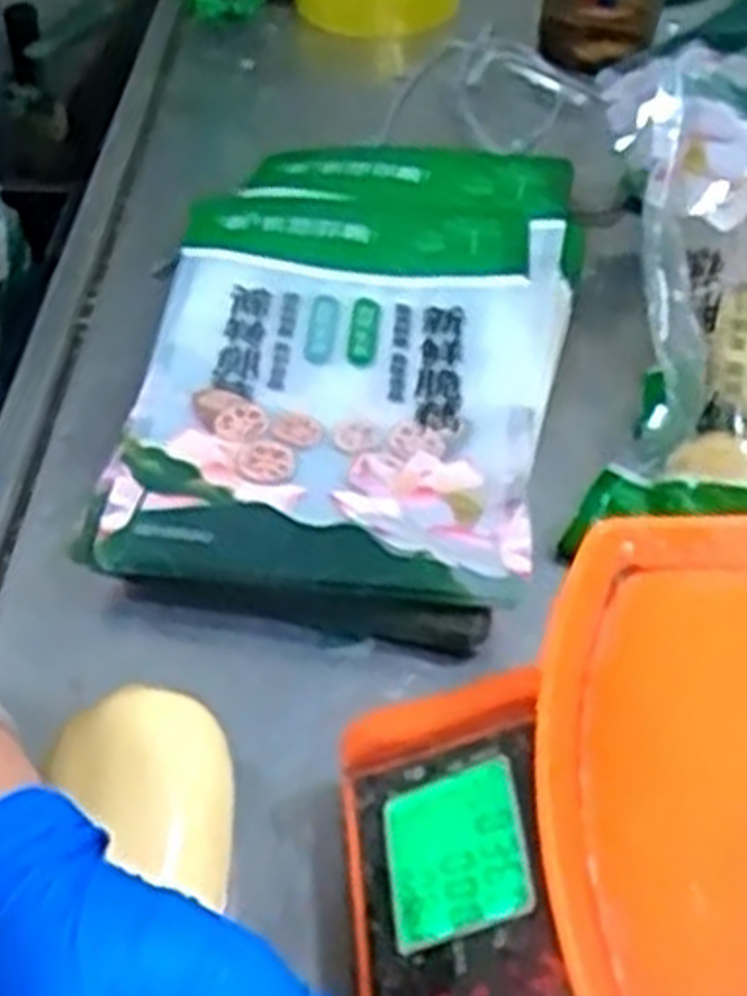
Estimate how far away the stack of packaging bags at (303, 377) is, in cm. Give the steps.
Edges: (86, 559), (567, 163)
True size ~ 35.1 cm
Apparent size = sqrt((567 - 86)**2 + (559 - 163)**2) = 623 px
Focal length ~ 1350 px
Distance from the camera = focal length * true size / apparent size = 1350 * 35.1 / 623 = 76.1 cm
